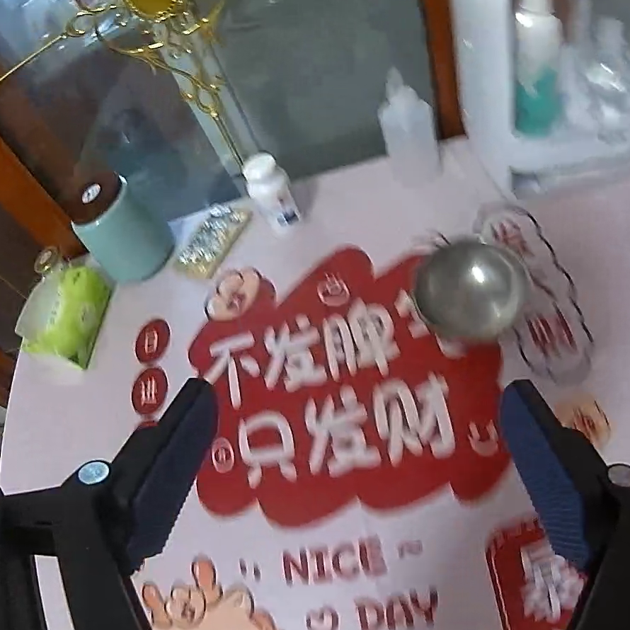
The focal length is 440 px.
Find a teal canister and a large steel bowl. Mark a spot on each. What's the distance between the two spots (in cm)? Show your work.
Teal canister: at (130, 243), depth ≈ 52.1 cm
Large steel bowl: at (472, 288), depth ≈ 40.9 cm
Difference across the image ≈ 41.2 cm
Depth difference = 52.1 - 40.9 = 11.2 cm
Total distance = sqrt(difference across the image^2 + depth difference^2) = sqrt(41.2^2 + 11.2^2) = 42.7 cm
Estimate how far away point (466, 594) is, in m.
0.28
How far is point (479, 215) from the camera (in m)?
0.50
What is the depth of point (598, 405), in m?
0.35
